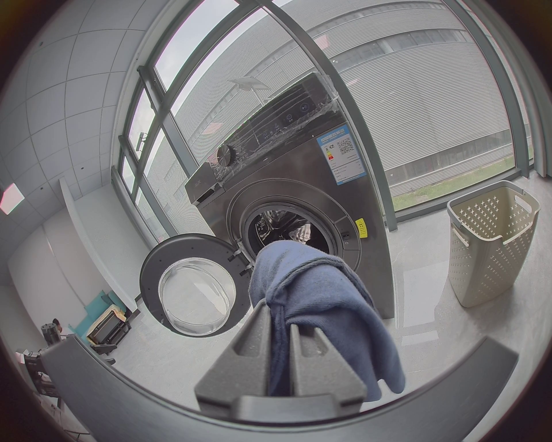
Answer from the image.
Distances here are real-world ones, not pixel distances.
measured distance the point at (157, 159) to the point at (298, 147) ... 2331 mm
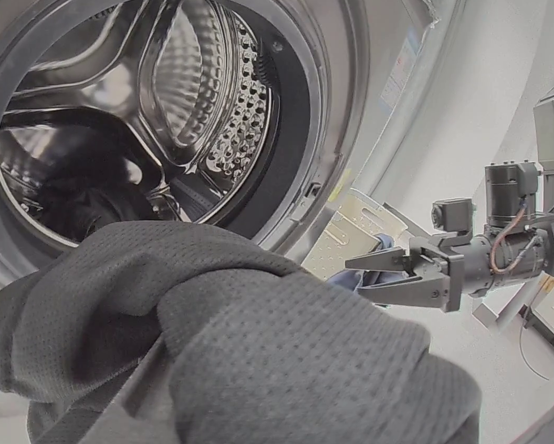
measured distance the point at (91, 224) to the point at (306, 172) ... 296 mm
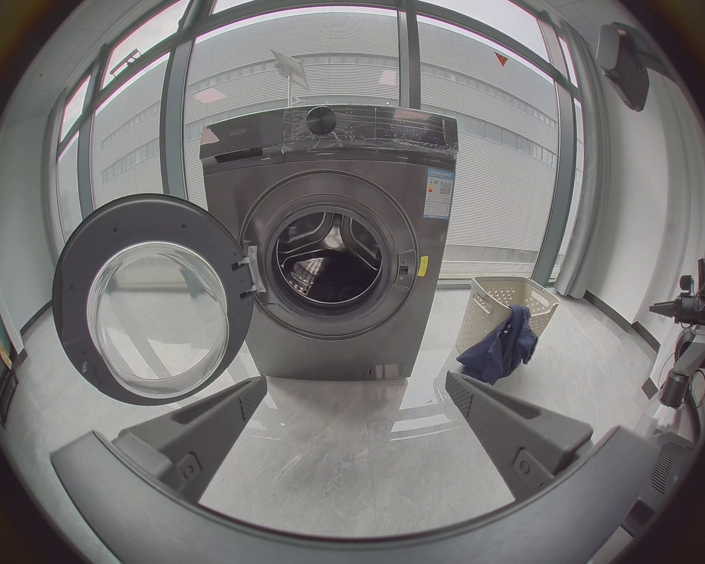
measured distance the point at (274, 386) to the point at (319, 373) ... 187 mm
